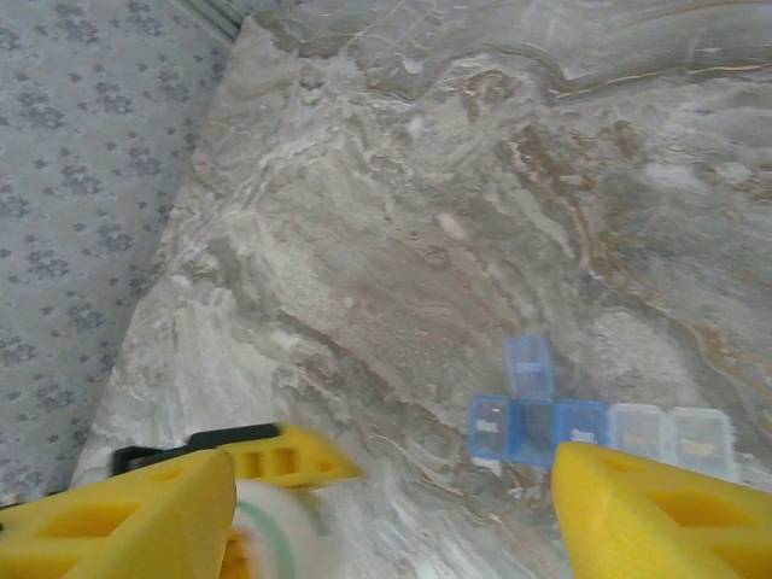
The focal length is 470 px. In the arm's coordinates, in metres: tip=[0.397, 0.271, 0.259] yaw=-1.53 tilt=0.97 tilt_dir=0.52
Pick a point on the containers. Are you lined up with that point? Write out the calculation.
Containers: pixel (580, 423)
Spot straight below the gripper: (616, 468)
Offset right in the image ≈ -0.011 m
Offset up in the image ≈ 0.024 m
Image right, in the arm's axes = (cos(yaw), sin(yaw)) = (cos(-1.53), sin(-1.53)) = (0.041, -0.999)
Image up, in the arm's axes = (-sin(yaw), cos(yaw)) = (0.999, 0.041)
Move = offset right × image right + offset up × image up = -0.011 × (0.041, -0.999) + 0.024 × (0.999, 0.041) = (0.024, 0.012) m
Goal = tip + move = (0.397, 0.271) + (0.024, 0.012) = (0.421, 0.283) m
Distance to move = √(0.024² + 0.012²) = 0.027 m
Lined up (within 0.02 m)? 0.027 ≥ 0.02, so no
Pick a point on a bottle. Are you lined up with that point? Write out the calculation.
Bottle: pixel (270, 531)
Spot straight below the gripper: (616, 468)
Offset right in the image ≈ -0.061 m
Offset up in the image ≈ -0.017 m
Image right, in the arm's axes = (cos(yaw), sin(yaw)) = (cos(-1.53), sin(-1.53)) = (0.041, -0.999)
Image up, in the arm's axes = (-sin(yaw), cos(yaw)) = (0.999, 0.041)
Move = offset right × image right + offset up × image up = -0.061 × (0.041, -0.999) + (-0.017) × (0.999, 0.041) = (-0.019, 0.060) m
Goal = tip + move = (0.397, 0.271) + (-0.019, 0.060) = (0.378, 0.331) m
Distance to move = √((-0.019)² + 0.060²) = 0.063 m
Lined up (within 0.02 m)? 0.063 ≥ 0.02, so no
